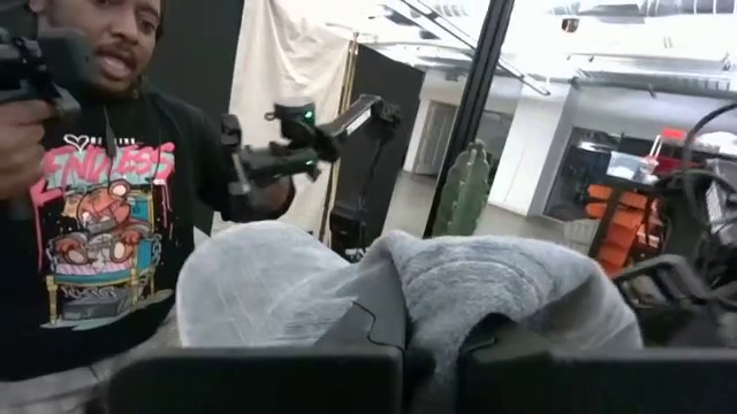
<question>what depth is pixel (638, 213) at
(Unit: feet) Use a full sentence.</question>
<answer>From where the picture was taken, pixel (638, 213) is about 7.1 feet away.</answer>
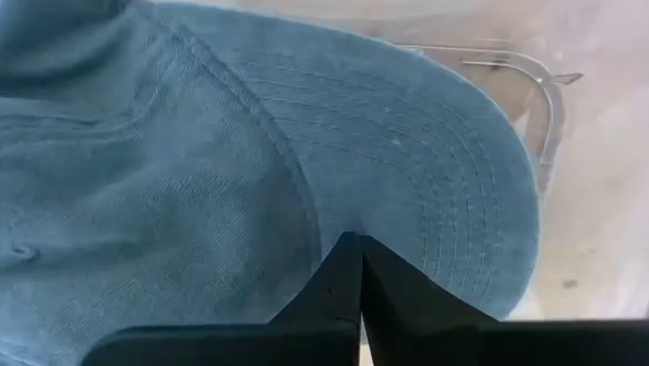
<question>what depth is pixel (602, 351) at
(Unit: feet) Use a full sentence.</question>
<answer>From where the picture was taken, pixel (602, 351) is about 0.1 feet away.</answer>
